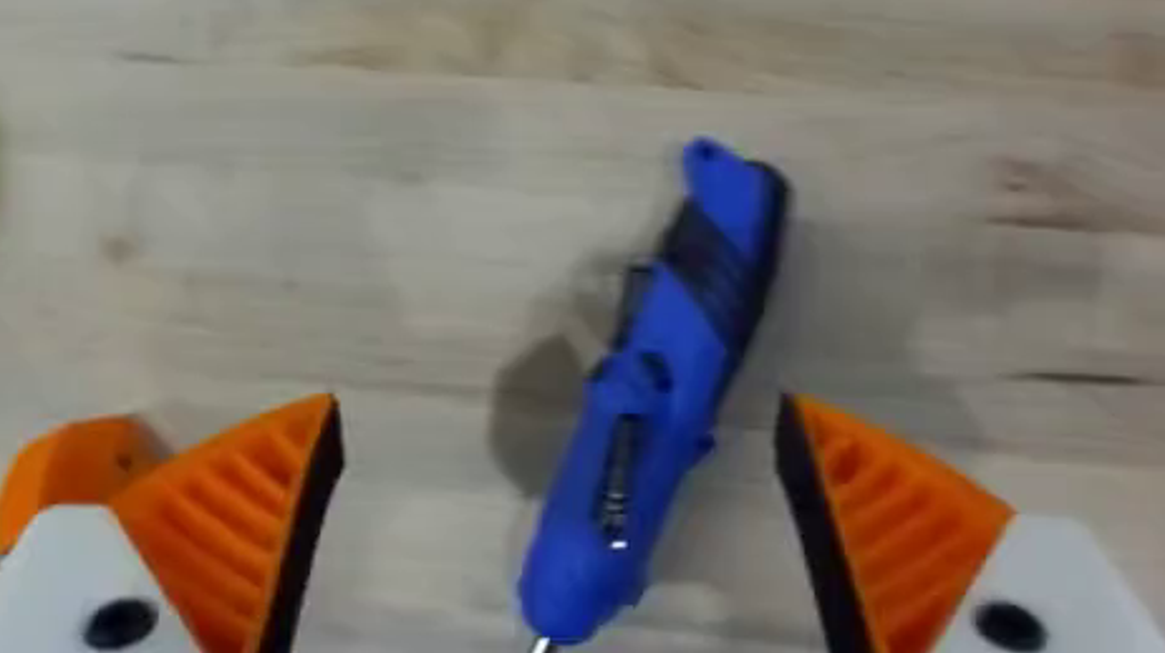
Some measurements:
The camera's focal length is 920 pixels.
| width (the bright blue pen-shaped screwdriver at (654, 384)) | 54 millimeters |
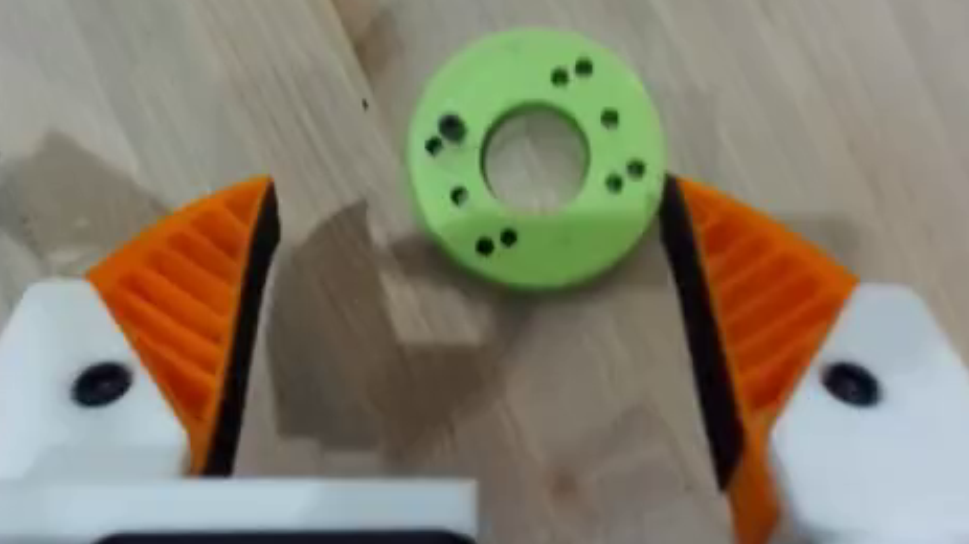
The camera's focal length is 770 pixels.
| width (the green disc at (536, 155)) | 87 millimeters |
